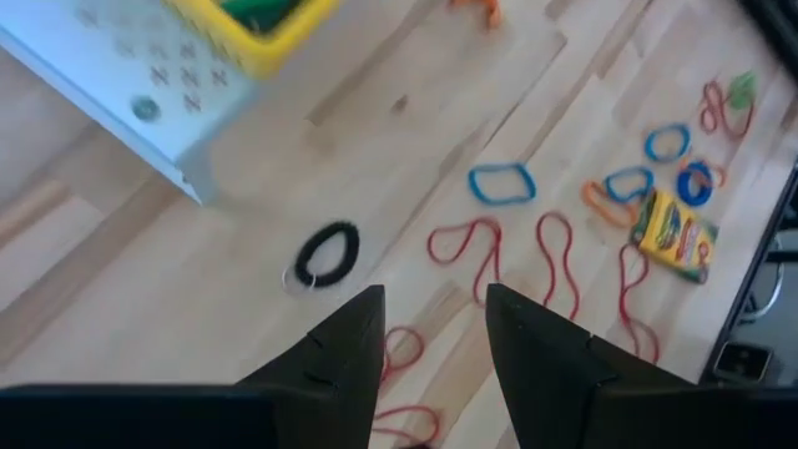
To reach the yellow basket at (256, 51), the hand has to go left.
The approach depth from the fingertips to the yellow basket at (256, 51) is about 0.037 meters.
